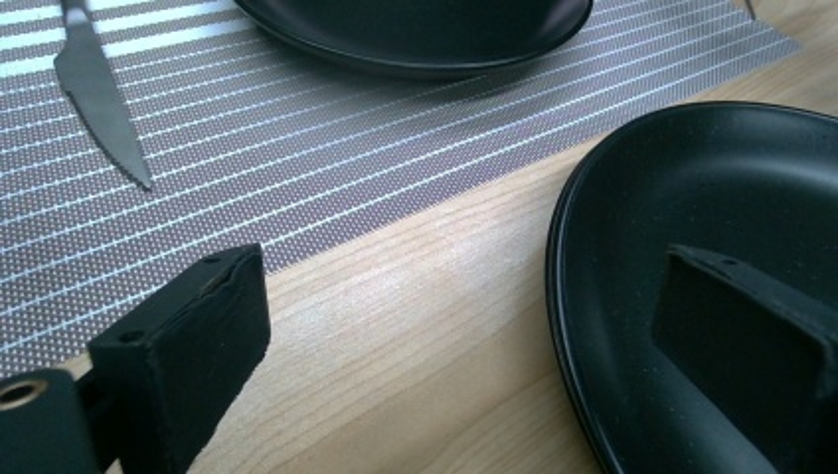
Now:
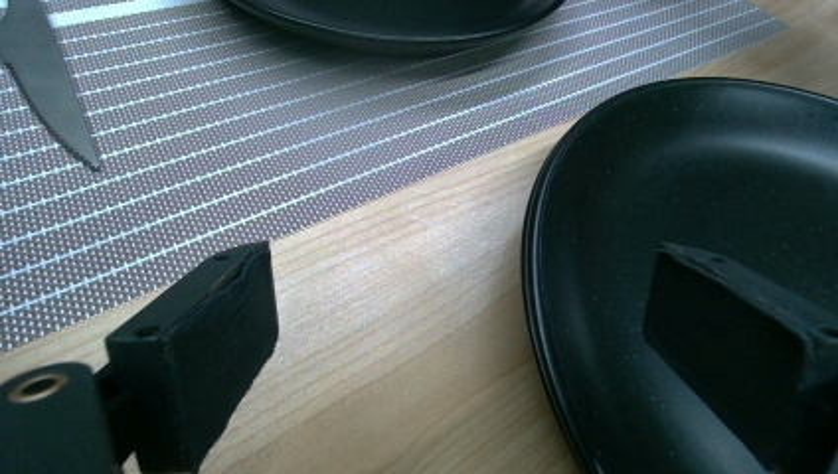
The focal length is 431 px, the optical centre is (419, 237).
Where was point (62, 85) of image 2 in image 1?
[116, 112]
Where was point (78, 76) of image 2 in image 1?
[129, 102]
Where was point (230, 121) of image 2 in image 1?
[267, 143]
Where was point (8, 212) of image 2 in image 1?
[72, 229]
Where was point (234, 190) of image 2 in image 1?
[273, 209]
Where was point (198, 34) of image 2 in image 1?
[236, 61]
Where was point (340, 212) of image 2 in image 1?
[372, 230]
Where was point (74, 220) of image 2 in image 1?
[129, 236]
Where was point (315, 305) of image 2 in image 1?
[350, 317]
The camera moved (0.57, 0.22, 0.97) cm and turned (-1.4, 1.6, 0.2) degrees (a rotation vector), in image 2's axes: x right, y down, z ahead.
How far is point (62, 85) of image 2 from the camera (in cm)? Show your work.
Match in image 1: (116, 112)
Lens distortion: small
With the camera's turn undone = (116, 112) rotated by (1.4, -1.6, -0.2) degrees = (95, 99)
Parallax in x = 95 − 62 = 33 px
Pixels from centre = 95 − 419 = -324 px
Depth = (focal length × move right − pixels from centre × move ahead) / parallax = (431 × 0.57 − (-324) × 0.97) / 33 = (245.67 − (-314.28)) / 33 = 559.95 / 33 = 17.0 cm
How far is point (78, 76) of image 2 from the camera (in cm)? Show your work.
Match in image 1: (129, 102)
Lens distortion: small
With the camera's turn undone = (129, 102) rotated by (1.4, -1.6, -0.2) degrees = (108, 89)
Parallax in x = 108 − 78 = 30 px
Pixels from centre = 108 − 419 = -311 px
Depth = (focal length × move right − pixels from centre × move ahead) / parallax = (431 × 0.57 − (-311) × 0.97) / 30 = (245.67 − (-301.67)) / 30 = 547.34 / 30 = 18.2 cm
